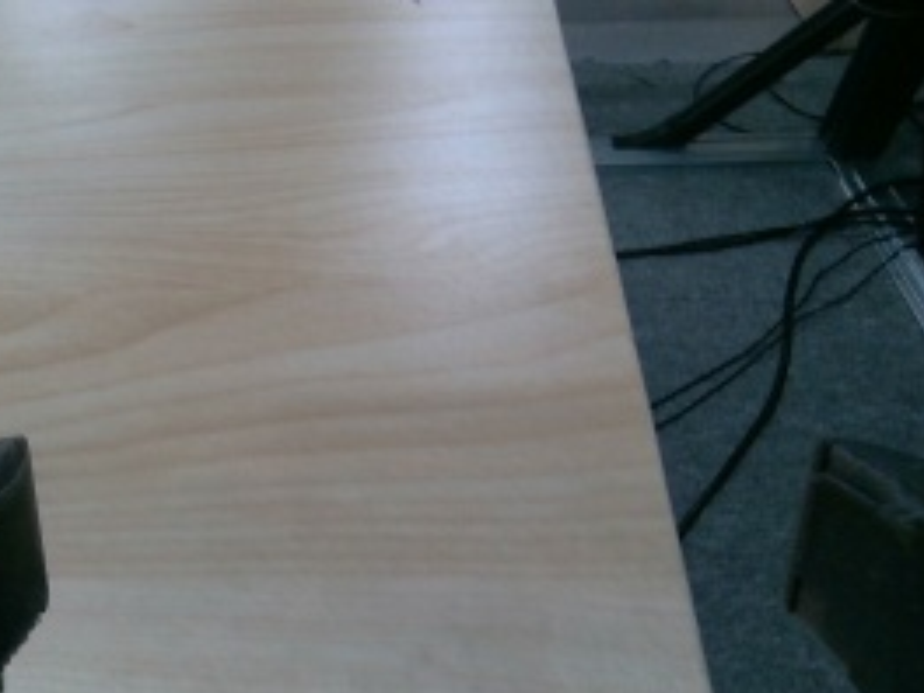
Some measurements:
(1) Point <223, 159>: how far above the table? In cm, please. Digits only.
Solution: 0.0
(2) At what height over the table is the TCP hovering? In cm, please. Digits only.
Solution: 4.6
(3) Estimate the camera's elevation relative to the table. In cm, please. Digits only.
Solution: 14.0
